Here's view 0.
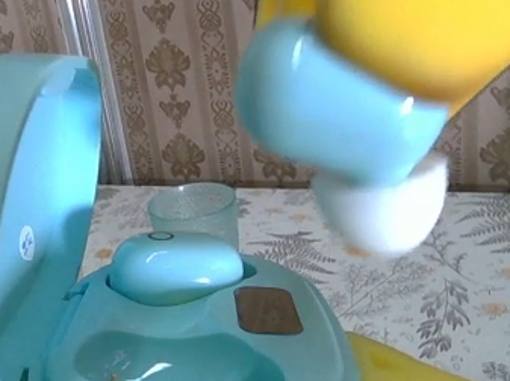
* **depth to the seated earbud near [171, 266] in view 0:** 8.5cm.
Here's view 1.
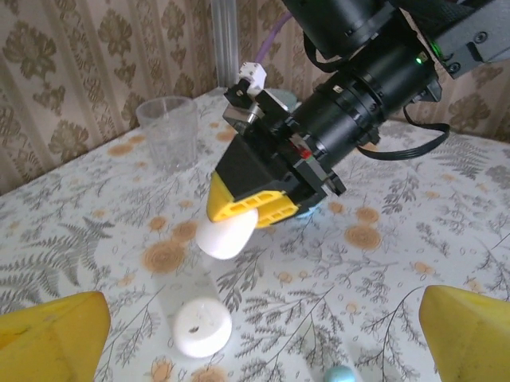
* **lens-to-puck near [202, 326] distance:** 24.5cm.
